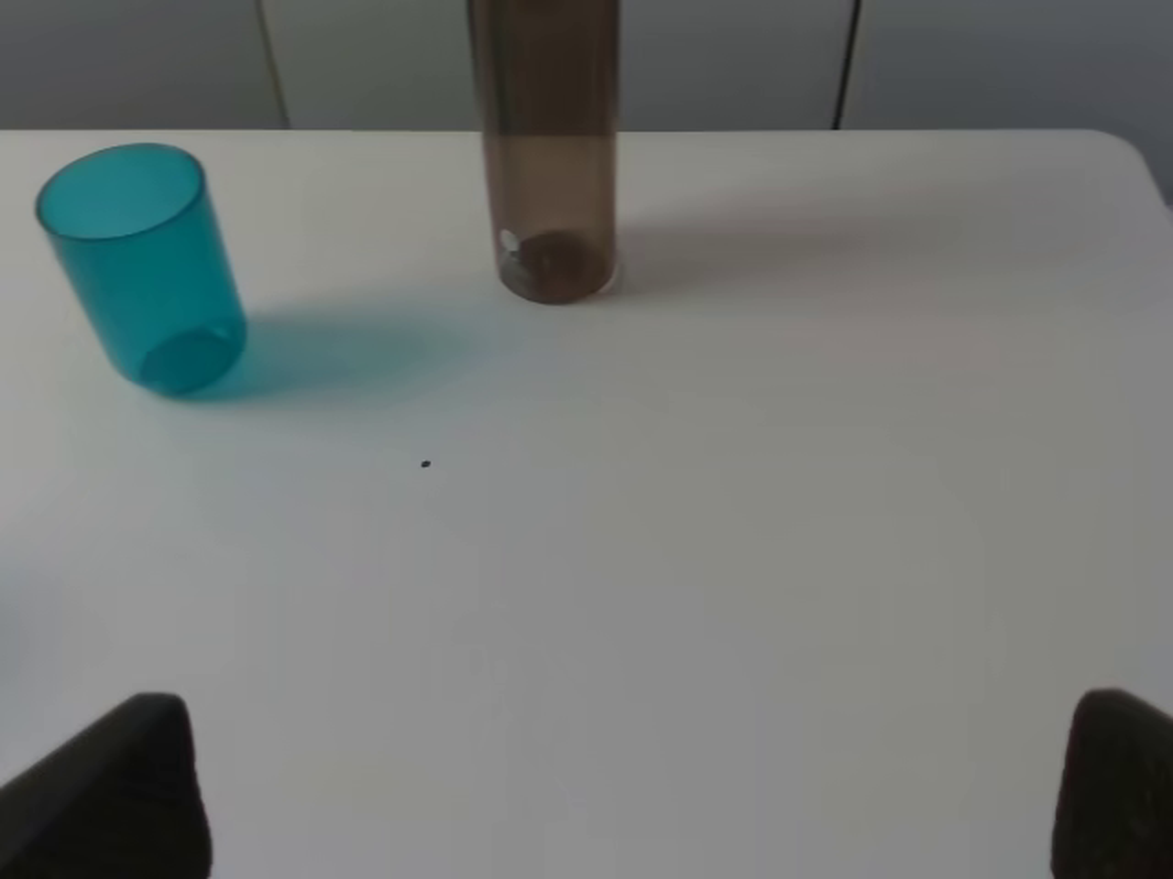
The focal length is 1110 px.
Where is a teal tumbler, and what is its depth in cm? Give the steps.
Pixel: (142, 268)
Opposite edges: (99, 152), (214, 381)
Size in pixels = √((214 - 99)² + (381 - 152)²) = 256 px
Actual size ≈ 11.6 cm
Depth = focal length · actual size / size in pixels = 1110 · 11.6 / 256 = 50.3 cm
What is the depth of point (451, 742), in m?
0.409
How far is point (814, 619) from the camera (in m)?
0.443
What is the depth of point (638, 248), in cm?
60.3
